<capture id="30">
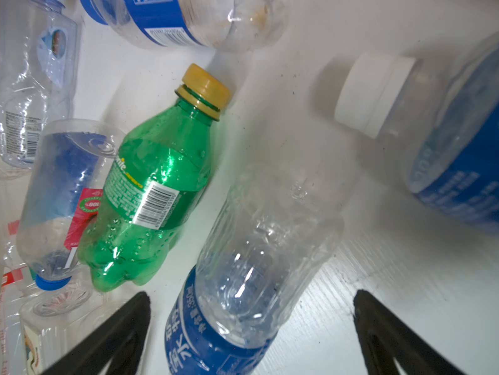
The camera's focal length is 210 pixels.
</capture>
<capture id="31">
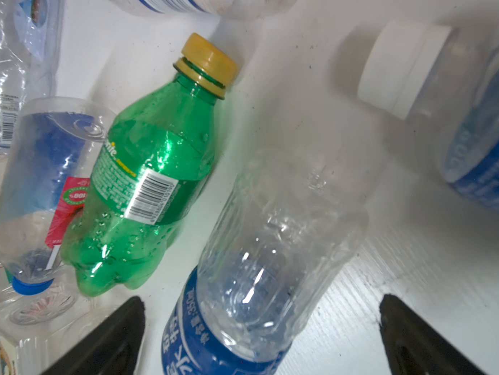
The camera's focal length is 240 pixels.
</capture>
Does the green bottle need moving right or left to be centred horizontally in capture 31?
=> right
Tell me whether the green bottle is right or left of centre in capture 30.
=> left
